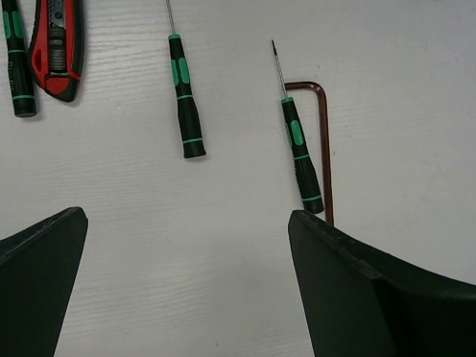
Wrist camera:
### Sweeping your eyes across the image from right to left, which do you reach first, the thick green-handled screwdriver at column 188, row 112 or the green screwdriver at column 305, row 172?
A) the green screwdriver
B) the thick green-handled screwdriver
A

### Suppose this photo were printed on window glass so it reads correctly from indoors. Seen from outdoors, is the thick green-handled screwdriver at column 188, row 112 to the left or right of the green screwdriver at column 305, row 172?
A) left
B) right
B

